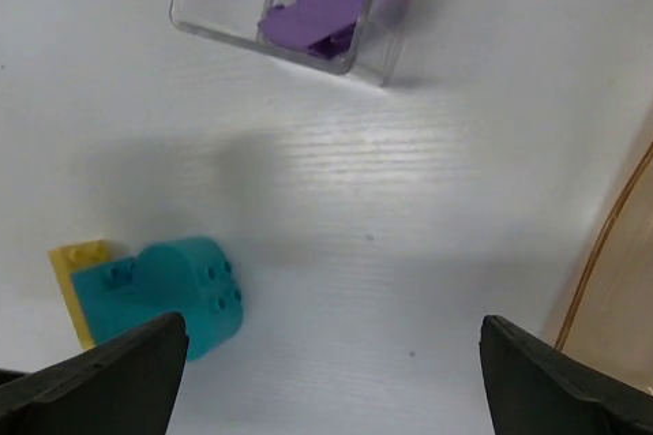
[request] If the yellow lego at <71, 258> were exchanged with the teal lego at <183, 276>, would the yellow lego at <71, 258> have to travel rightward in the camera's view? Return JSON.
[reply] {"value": "yes"}
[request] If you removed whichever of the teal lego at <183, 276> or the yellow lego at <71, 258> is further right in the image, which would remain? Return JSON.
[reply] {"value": "the yellow lego"}
